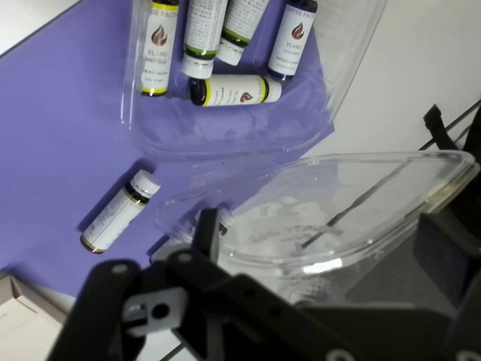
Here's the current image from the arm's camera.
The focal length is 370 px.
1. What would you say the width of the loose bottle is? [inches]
About 0.9 inches, judging by the image.
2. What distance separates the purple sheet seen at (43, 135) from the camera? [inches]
It's roughly 9.8 inches from the lens.
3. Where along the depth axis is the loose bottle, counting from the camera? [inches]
I'd say 11.9 inches.
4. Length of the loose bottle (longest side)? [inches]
I'd put the loose bottle at 3.2 inches.
